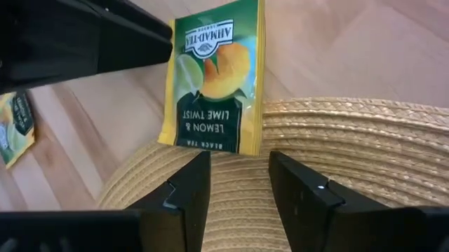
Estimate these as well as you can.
> Is the green-and-yellow tea sachet located at <214, 77> rightward of where the gripper currently is? (yes/no)
no
> Say whether I should move up or down, in my camera's view, to point at the green-and-yellow tea sachet located at <214, 77>.
up
